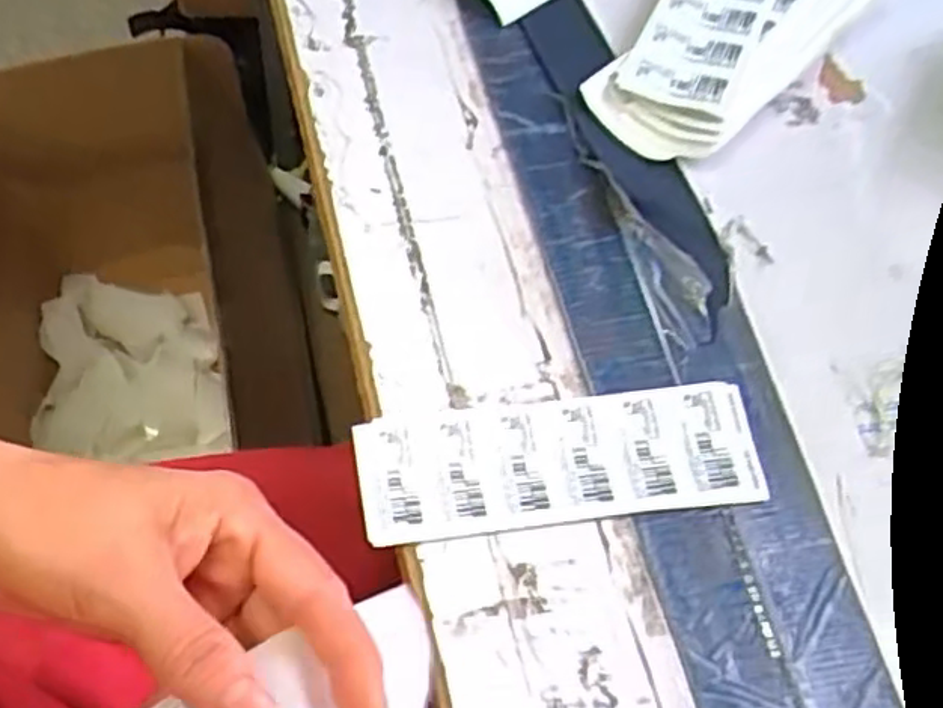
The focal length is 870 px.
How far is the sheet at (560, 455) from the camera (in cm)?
35.3
